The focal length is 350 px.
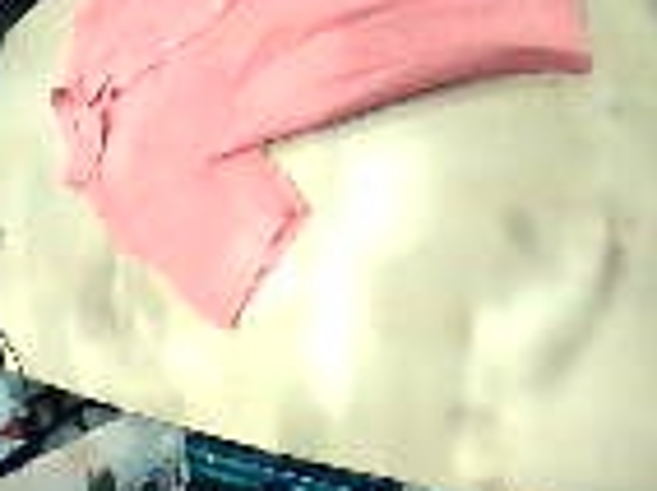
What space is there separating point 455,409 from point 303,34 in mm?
371

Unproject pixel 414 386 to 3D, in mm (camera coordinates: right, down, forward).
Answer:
(80, 122, 293)

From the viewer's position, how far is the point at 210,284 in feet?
1.16

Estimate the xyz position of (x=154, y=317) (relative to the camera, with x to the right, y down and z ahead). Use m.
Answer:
(-0.211, 0.079, 0.390)

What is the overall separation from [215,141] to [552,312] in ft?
1.12

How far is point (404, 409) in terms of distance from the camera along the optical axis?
0.29m

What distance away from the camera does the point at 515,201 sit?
27.4 centimetres

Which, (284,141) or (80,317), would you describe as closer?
(284,141)

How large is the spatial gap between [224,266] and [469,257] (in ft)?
0.75

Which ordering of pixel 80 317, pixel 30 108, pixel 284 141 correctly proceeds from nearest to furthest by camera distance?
pixel 284 141 → pixel 80 317 → pixel 30 108

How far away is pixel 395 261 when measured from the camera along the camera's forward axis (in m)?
0.30

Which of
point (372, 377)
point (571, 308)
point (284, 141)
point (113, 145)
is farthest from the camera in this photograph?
point (113, 145)

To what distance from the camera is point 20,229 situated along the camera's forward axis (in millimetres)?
503

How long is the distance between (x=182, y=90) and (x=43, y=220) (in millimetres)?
341

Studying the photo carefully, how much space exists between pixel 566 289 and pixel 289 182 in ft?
0.83

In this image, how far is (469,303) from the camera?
28.2cm

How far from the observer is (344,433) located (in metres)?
0.31

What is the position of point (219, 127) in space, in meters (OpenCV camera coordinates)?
(-0.103, -0.121, 0.343)

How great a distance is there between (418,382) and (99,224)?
0.44 metres

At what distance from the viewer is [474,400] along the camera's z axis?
275mm

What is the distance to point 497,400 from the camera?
26.9cm

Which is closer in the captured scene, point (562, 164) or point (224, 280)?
point (562, 164)
